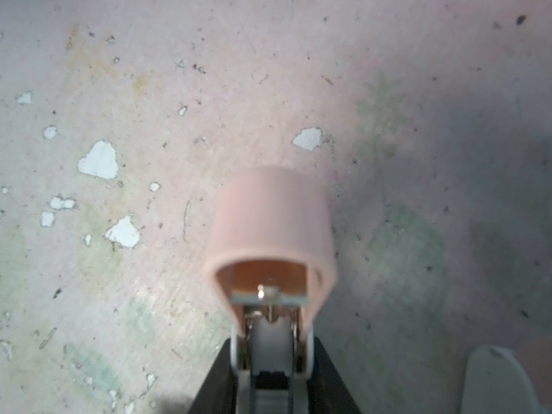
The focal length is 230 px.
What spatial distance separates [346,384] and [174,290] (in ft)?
0.272

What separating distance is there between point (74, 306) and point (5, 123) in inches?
3.78

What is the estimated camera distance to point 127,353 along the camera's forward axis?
10.3 centimetres

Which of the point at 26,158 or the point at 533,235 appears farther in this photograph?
the point at 26,158

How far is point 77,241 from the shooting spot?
0.109 m

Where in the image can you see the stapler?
(272, 222)

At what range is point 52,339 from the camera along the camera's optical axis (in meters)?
0.106

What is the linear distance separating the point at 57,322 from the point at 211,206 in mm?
92

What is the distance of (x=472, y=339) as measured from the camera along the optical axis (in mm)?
93

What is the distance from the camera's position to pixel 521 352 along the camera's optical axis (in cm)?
9.1

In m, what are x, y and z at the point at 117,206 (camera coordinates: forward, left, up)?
(0.109, 0.076, 0.000)

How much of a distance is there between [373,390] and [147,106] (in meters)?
0.155

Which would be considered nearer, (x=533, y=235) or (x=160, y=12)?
(x=533, y=235)

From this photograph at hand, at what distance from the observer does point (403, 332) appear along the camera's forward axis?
0.095 meters

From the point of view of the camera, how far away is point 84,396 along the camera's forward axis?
4.03 inches

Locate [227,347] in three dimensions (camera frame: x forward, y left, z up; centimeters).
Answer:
(8.6, 1.8, -5.0)

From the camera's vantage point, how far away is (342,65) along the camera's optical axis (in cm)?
10.6
